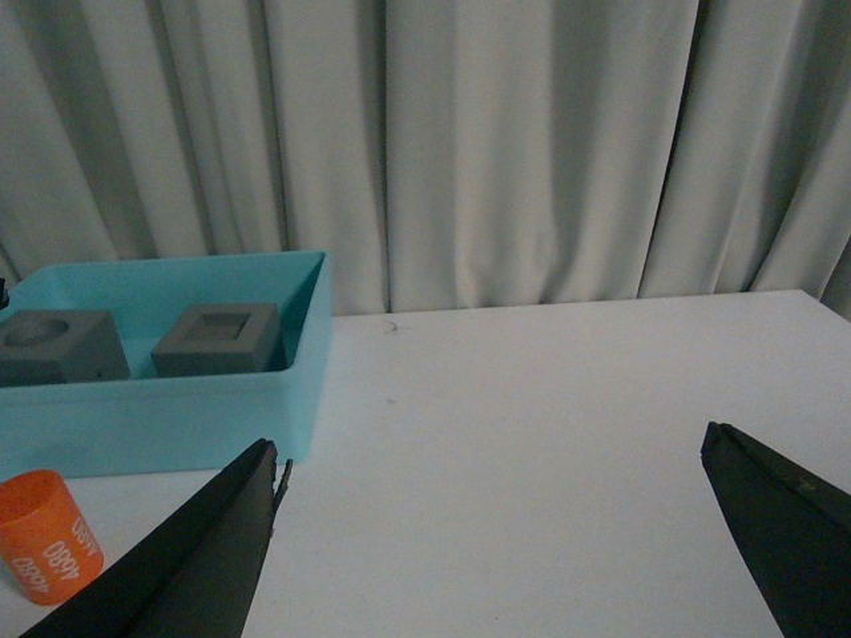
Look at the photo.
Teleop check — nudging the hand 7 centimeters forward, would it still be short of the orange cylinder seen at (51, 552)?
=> Yes.
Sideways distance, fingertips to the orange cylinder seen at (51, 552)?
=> Left 9.8 inches.
